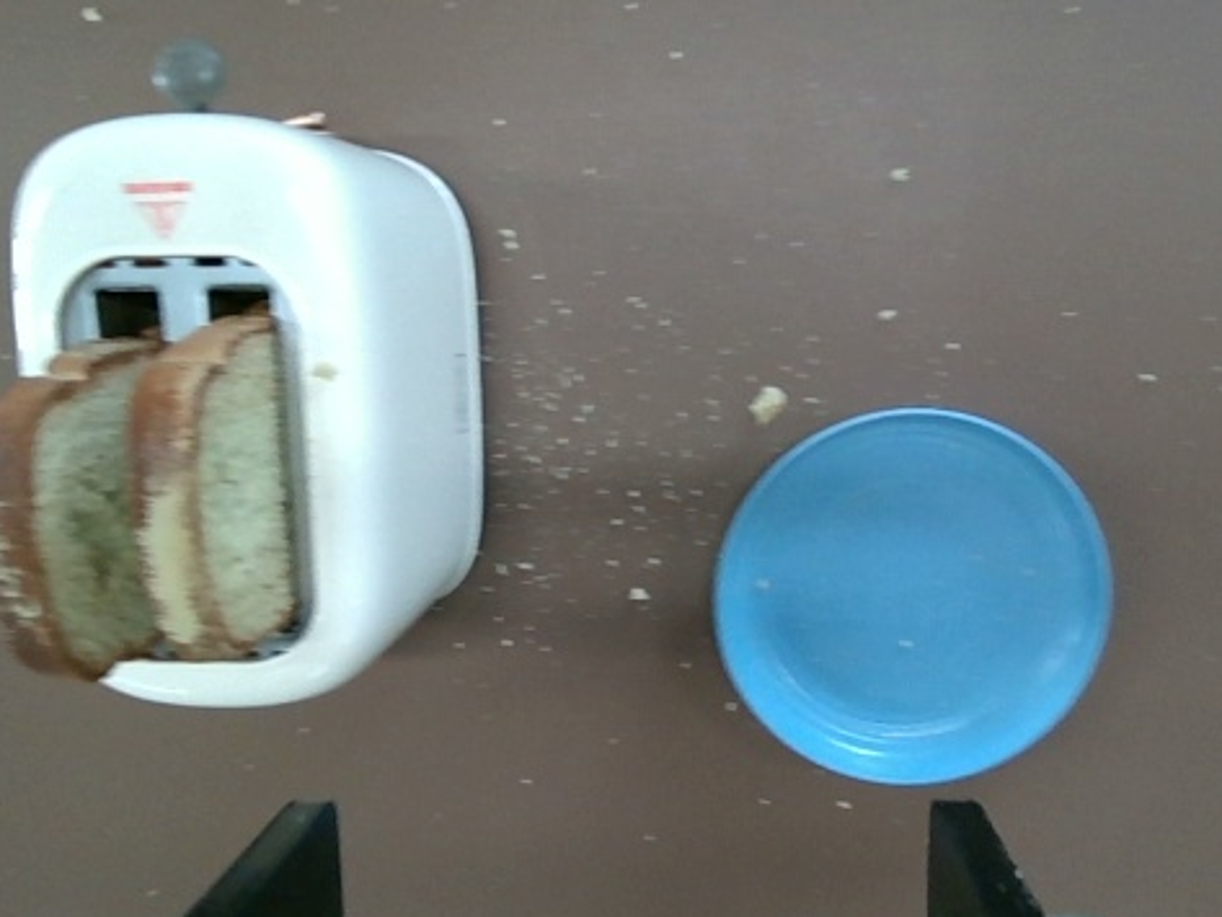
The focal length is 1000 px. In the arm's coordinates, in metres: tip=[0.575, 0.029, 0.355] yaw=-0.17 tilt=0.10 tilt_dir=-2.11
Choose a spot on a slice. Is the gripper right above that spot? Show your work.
Slice: at (47, 492)
Where the gripper would land: (706, 439)
Offset right in the picture ~ -0.193 m
Offset up in the picture ~ 0.026 m (as if seen from straight overhead; perspective puts the point's pixel below the landing spot)
Picture right, in the arm's axes = (cos(yaw), sin(yaw)) = (cos(-0.17), sin(-0.17)) = (0.986, -0.169)
Picture up, in the arm's axes = (-sin(yaw), cos(yaw)) = (0.169, 0.986)
Move = offset right * picture right + offset up * picture up = -0.193 * (0.986, -0.169) + 0.026 * (0.169, 0.986) = (-0.186, 0.058) m
Goal = tip + move = (0.575, 0.029) + (-0.186, 0.058) = (0.389, 0.087) m
Length of the move = sqrt((-0.186)**2 + 0.058**2) = 0.195 m
Lined up (within 0.02 m)? 0.195 >= 0.02, so no
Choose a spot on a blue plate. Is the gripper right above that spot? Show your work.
Blue plate: at (913, 574)
Where the gripper would land: (706, 439)
Offset right in the picture ~ 0.107 m
Offset up in the picture ~ -0.071 m
Picture right, in the arm's axes = (cos(yaw), sin(yaw)) = (cos(-0.17), sin(-0.17)) = (0.986, -0.169)
Picture up, in the arm's axes = (-sin(yaw), cos(yaw)) = (0.169, 0.986)
Move = offset right * picture right + offset up * picture up = 0.107 * (0.986, -0.169) + (-0.071) * (0.169, 0.986) = (0.094, -0.088) m
Goal = tip + move = (0.575, 0.029) + (0.094, -0.088) = (0.669, -0.059) m
Length of the move = sqrt(0.094**2 + (-0.088)**2) = 0.129 m
Lined up (within 0.02 m)? 0.129 >= 0.02, so no
